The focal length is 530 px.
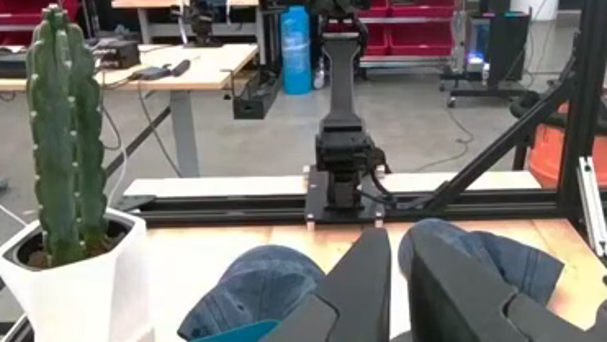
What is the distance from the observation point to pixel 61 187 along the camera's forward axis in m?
0.53

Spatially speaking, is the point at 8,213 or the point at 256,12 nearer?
the point at 8,213

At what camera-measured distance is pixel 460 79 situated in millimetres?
4123

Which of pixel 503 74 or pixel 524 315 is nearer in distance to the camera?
pixel 524 315

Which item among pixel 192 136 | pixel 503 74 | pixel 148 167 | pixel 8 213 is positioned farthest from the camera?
pixel 503 74

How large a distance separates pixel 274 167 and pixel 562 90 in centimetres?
234.1

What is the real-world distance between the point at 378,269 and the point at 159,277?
2.342 ft

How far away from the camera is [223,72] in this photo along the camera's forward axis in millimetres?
2079

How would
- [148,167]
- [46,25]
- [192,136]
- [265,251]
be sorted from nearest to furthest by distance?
1. [46,25]
2. [265,251]
3. [192,136]
4. [148,167]

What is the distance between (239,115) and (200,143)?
1.27 metres

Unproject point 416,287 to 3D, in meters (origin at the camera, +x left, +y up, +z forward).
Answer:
(-0.020, -0.020, 0.092)

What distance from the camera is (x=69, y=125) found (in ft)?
1.68

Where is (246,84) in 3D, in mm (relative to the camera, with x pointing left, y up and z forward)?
(236, 365, 2258)

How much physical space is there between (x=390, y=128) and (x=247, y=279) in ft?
9.88

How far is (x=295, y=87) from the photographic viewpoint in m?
4.29

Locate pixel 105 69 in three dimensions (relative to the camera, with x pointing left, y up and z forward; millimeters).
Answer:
(779, 403, 2169)

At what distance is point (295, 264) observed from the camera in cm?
66.5

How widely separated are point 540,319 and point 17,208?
3.11 m

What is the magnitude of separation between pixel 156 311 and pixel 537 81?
3684 millimetres

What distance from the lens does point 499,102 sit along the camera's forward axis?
13.032 ft

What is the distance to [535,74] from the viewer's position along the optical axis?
3703 mm

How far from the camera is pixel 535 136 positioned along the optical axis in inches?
36.97

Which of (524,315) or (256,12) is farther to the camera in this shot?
(256,12)
